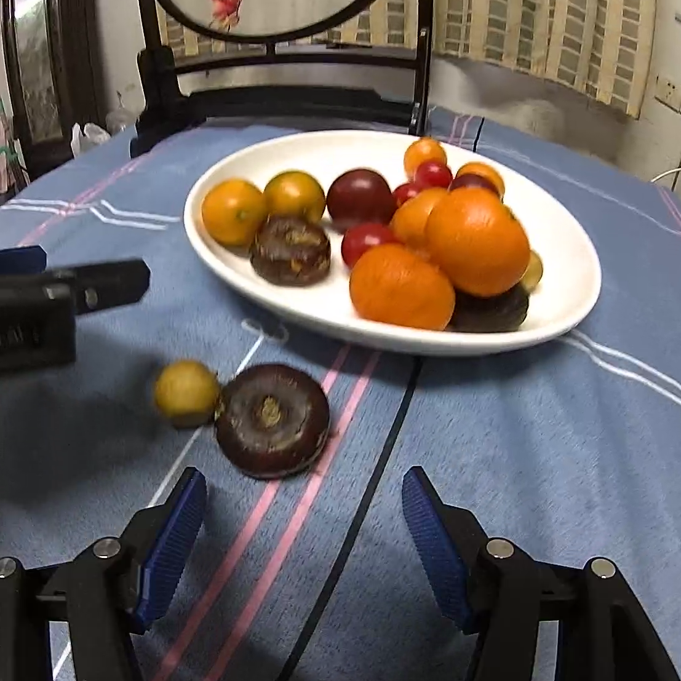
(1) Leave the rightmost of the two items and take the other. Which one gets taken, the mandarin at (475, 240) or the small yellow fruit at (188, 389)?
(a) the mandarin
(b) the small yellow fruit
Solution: (b) the small yellow fruit
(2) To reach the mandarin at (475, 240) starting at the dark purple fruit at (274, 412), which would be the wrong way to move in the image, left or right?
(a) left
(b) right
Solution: (a) left
